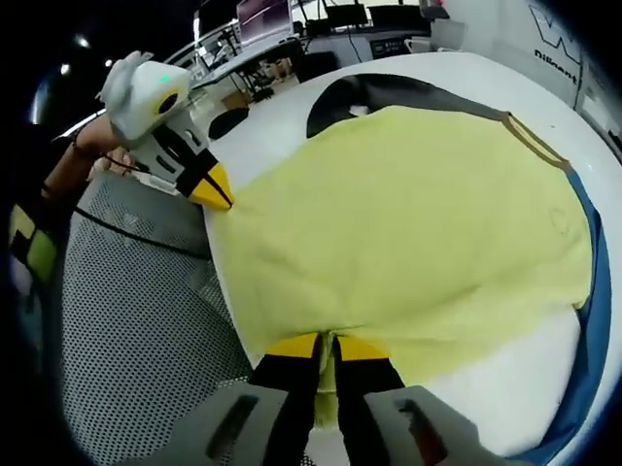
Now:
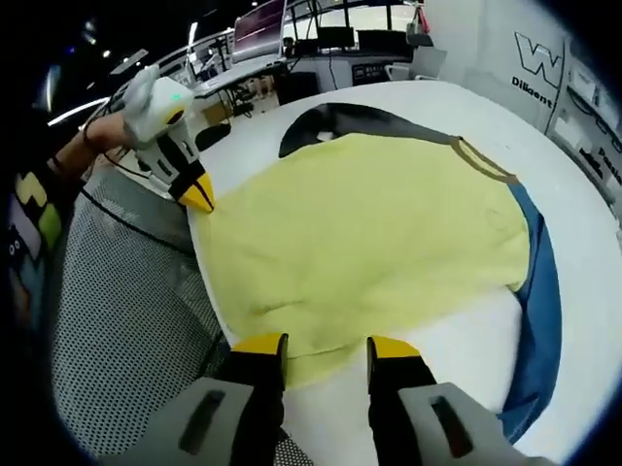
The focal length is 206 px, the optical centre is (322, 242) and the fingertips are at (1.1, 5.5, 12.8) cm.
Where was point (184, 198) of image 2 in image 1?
[193, 196]
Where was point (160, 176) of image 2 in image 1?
[162, 174]
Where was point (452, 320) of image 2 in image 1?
[514, 350]
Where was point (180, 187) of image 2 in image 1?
[188, 185]
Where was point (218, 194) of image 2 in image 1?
[238, 186]
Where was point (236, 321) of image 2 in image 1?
[262, 346]
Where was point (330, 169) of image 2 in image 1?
[371, 149]
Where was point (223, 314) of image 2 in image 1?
[245, 339]
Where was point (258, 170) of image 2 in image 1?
[283, 154]
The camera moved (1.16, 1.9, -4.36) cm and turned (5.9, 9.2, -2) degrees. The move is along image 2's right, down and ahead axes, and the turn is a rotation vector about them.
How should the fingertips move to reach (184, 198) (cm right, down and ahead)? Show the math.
Same point in image 1: (193, 196)
Lens distortion: too large to triangulate
Depth by eye ≈ 20.4 cm
Right of the camera ≈ -16.9 cm
Down from the camera ≈ -5.4 cm
From the fingertips = (right, down, depth) - fingertips = (-16.9, -5.4, 20.4) - (1.1, 5.5, 12.8) = (-18.0, -10.9, 7.6) cm
Between the fingers? no
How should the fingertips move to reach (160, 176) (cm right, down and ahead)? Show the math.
Same point in image 1: (162, 174)
Lens distortion: too large to triangulate
Depth by eye ≈ 16.9 cm
Right of the camera ≈ -18.3 cm
Down from the camera ≈ -7.5 cm
From the fingertips = (right, down, depth) - fingertips = (-18.3, -7.5, 16.9) - (1.1, 5.5, 12.8) = (-19.4, -13.0, 4.1) cm
Between the fingers? no
